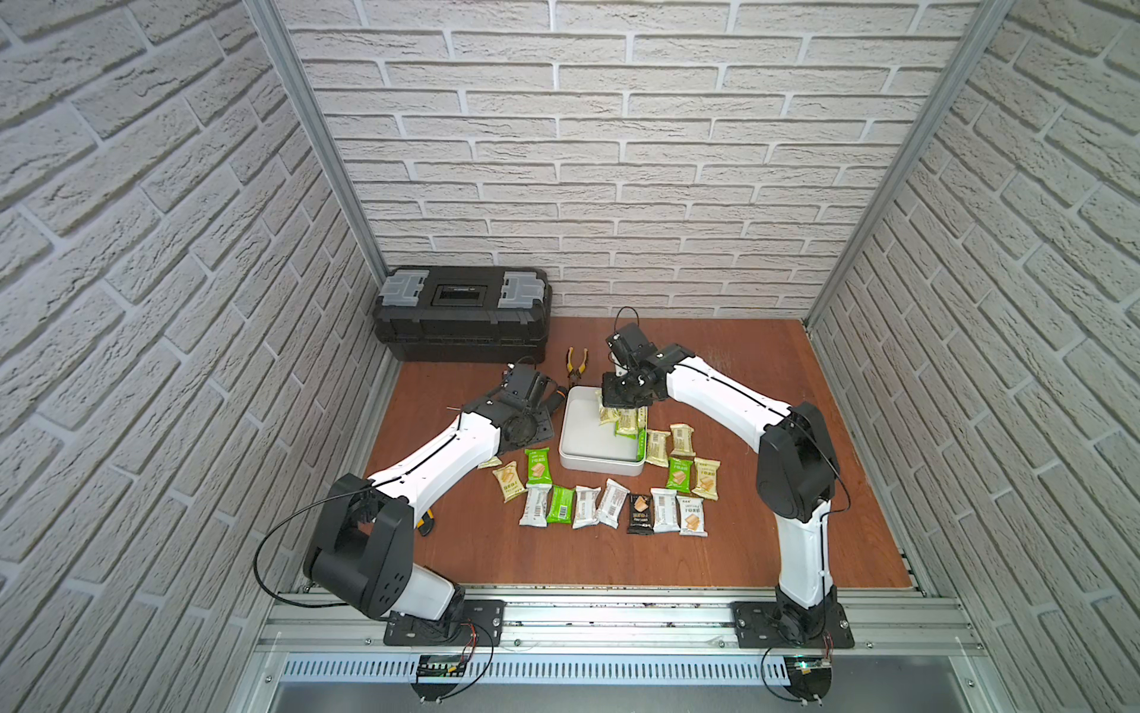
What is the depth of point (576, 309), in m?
1.248
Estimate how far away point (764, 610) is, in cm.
76.5
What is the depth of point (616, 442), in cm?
98.6
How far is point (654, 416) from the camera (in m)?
1.032
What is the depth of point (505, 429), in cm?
61.6
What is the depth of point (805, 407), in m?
0.551
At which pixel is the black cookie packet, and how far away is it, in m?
(640, 507), 0.875 m
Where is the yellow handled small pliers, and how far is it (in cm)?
(573, 378), 109.2 cm
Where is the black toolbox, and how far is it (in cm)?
(482, 315), 100.7 cm
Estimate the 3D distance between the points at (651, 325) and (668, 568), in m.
0.640
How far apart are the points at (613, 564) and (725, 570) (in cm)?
21.3
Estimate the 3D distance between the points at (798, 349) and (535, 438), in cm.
79.7
